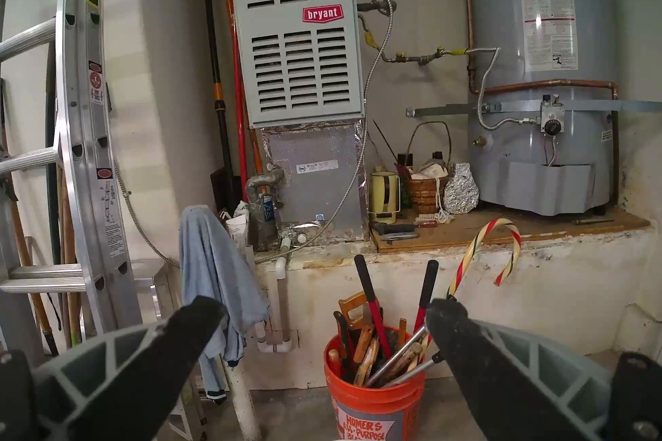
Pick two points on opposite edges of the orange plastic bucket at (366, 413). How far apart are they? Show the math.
Actual size ≈ 26.9 cm
Edge pixels: (327, 384), (418, 402)
Size in pixels = √((418 - 327)² + (402 - 384)²) = 93 px
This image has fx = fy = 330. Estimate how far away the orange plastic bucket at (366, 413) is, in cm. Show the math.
Distance from the camera = focal length · actual size / size in pixels = 330 · 26.9 / 93 = 95.5 cm
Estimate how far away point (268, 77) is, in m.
0.95
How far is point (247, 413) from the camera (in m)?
1.08
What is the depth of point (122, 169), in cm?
102.3
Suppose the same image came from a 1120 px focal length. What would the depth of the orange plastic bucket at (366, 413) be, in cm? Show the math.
Distance from the camera = focal length · actual size / size in pixels = 1120 · 26.9 / 93 = 324.0 cm
